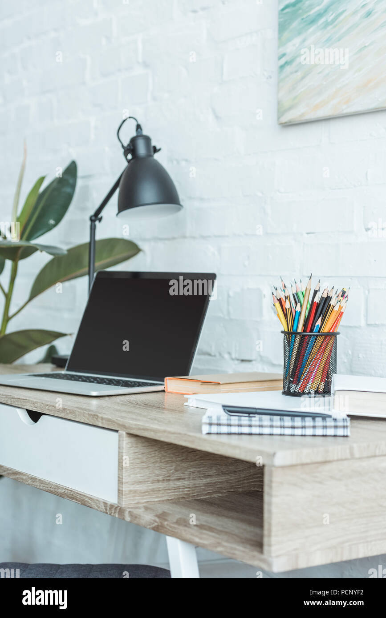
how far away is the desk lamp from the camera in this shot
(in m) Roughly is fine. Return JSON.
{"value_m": 2.0}
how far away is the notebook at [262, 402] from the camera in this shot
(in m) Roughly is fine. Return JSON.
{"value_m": 1.6}
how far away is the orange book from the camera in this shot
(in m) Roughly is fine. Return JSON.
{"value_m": 1.7}
